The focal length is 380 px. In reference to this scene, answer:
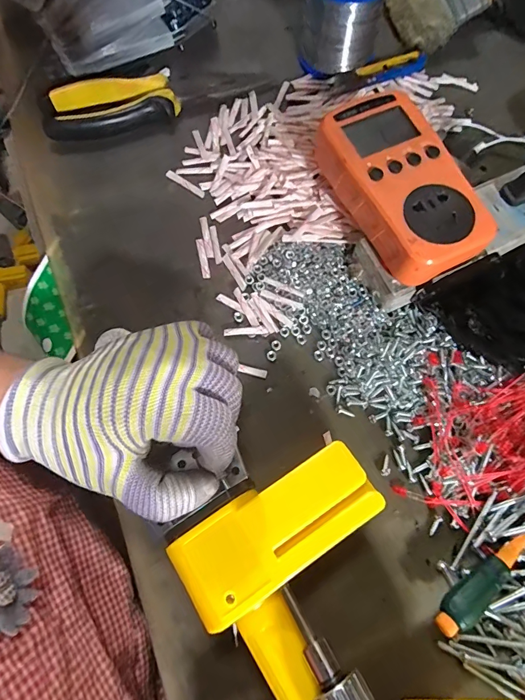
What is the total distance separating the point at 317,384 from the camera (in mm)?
268

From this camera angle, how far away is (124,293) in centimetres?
28.6

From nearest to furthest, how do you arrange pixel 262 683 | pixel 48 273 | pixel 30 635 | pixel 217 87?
pixel 30 635, pixel 262 683, pixel 48 273, pixel 217 87

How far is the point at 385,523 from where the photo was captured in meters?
0.247

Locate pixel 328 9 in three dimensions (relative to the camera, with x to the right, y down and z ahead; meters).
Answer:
(0.051, -0.264, 0.295)

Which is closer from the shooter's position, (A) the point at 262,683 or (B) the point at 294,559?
(B) the point at 294,559

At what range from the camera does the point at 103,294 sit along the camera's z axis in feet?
0.932

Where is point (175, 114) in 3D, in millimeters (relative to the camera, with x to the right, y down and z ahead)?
(-72, -197, 318)

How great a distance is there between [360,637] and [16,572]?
0.192 m

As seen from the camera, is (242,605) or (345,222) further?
(345,222)

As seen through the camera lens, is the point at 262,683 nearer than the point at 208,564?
No

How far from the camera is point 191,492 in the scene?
7.80 inches

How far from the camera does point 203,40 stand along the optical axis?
1.096ft

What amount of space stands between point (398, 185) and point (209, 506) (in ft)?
0.718

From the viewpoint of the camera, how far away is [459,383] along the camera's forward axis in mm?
249

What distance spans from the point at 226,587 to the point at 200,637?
69 millimetres

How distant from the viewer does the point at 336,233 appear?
11.37 inches

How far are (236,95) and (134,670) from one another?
43.7cm

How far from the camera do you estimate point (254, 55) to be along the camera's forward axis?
34.2 centimetres

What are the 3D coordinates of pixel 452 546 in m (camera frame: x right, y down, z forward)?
(0.121, 0.125, 0.243)

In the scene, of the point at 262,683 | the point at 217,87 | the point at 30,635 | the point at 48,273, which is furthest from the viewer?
the point at 217,87

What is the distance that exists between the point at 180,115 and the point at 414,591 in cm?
39.2

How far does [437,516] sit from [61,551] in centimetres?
23.2
